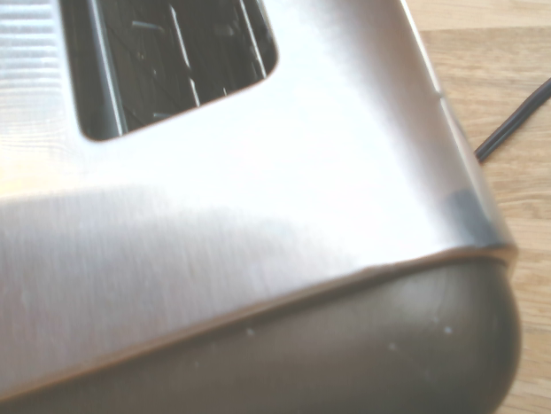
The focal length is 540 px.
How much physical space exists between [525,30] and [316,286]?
10.14 inches

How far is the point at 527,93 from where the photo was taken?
10.69 inches

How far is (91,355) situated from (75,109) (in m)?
0.043

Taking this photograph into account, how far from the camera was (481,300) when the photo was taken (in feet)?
0.267

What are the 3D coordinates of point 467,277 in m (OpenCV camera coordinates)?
(0.029, 0.011, 0.081)

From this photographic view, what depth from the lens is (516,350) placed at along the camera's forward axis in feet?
0.283

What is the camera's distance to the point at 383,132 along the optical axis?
84 mm

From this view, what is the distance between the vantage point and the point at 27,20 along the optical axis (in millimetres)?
106

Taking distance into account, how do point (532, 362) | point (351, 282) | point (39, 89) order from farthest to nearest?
point (532, 362) > point (39, 89) > point (351, 282)

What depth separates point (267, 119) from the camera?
0.088 m

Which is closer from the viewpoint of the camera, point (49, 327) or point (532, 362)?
point (49, 327)

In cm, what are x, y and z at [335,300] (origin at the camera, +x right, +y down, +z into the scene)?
(0.9, 1.4, 7.9)

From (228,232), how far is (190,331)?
0.016 m

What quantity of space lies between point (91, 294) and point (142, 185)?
19 millimetres

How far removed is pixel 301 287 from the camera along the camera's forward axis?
0.080 m

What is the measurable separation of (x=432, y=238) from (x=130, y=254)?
1.85 inches

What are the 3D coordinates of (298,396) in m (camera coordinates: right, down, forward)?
(0.003, 0.028, 0.080)

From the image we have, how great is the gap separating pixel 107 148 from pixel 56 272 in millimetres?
22

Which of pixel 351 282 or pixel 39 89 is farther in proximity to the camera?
pixel 39 89

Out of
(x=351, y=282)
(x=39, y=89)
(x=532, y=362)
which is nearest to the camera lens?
(x=351, y=282)

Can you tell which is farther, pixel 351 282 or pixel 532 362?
pixel 532 362

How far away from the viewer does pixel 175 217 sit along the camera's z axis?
86mm

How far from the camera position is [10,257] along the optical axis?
92 millimetres
